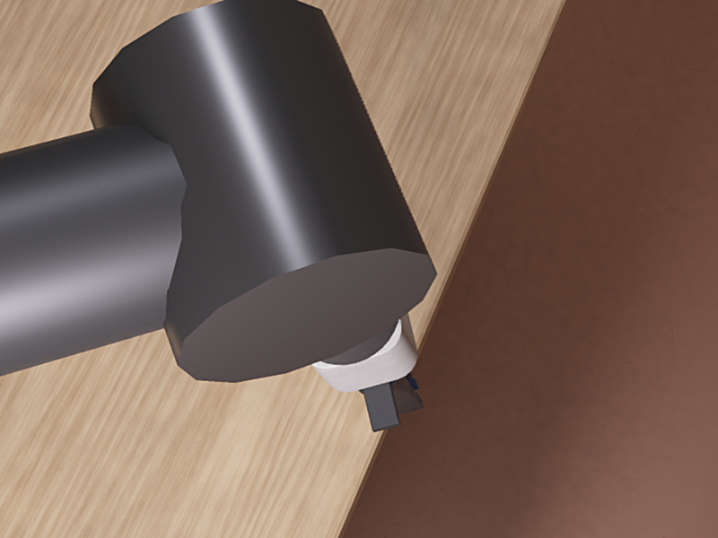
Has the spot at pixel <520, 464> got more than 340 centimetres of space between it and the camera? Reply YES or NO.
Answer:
NO
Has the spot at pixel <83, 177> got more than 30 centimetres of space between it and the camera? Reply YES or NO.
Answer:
YES
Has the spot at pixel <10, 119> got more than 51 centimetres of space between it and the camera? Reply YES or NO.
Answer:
YES
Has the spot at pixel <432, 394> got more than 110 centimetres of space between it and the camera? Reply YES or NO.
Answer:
YES
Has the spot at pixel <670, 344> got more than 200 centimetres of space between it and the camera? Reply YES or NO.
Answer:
NO
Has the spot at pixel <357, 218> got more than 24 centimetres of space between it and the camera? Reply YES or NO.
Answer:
YES
